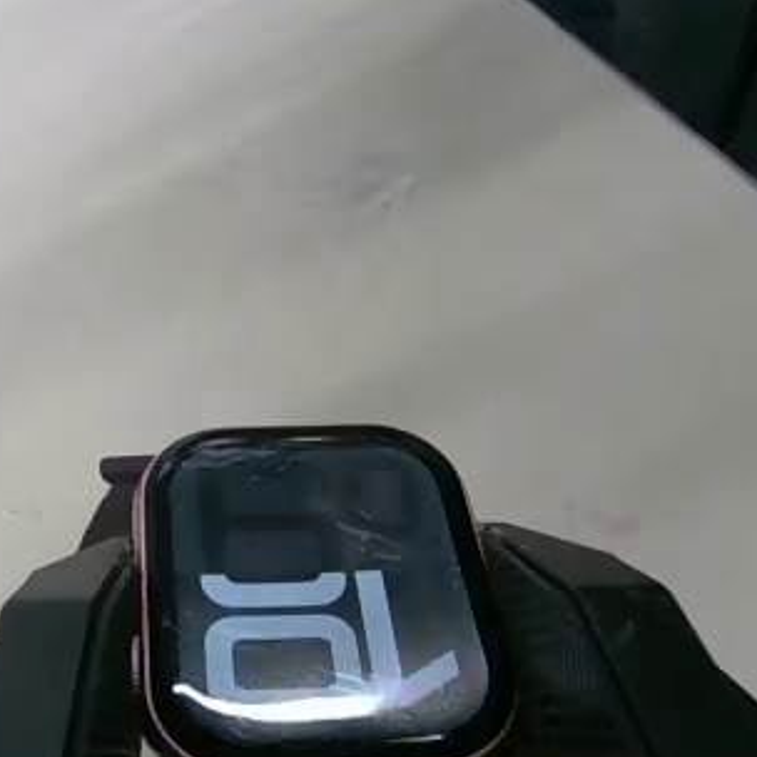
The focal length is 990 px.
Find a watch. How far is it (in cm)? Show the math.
Location: (327, 676)
Opposite edges: (157, 751), (503, 744)
Size in the image = √((503 - 157)² + (751 - 744)²) = 346 px
Actual size ≈ 2.9 cm
Depth = focal length × actual size / size in the image = 990 × 2.9 / 346 = 8.3 cm
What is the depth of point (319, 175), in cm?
30.0
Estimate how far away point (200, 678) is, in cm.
8.6
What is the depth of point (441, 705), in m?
0.084
